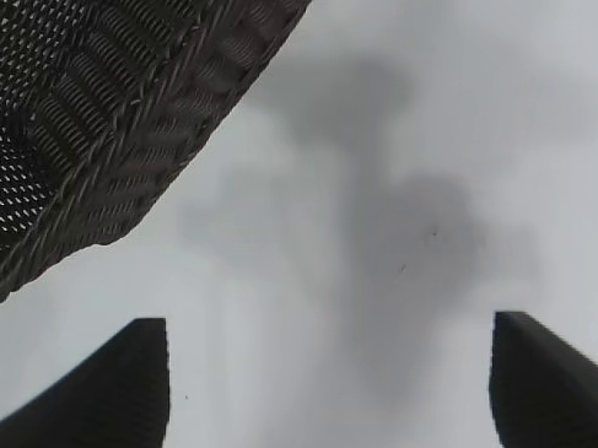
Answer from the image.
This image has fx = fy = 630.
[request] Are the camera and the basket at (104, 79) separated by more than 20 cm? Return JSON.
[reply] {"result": true}
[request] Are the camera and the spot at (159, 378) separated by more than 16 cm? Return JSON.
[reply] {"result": false}
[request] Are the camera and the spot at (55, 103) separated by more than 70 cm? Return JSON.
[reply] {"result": false}
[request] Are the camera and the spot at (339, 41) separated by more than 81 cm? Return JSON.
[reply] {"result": false}
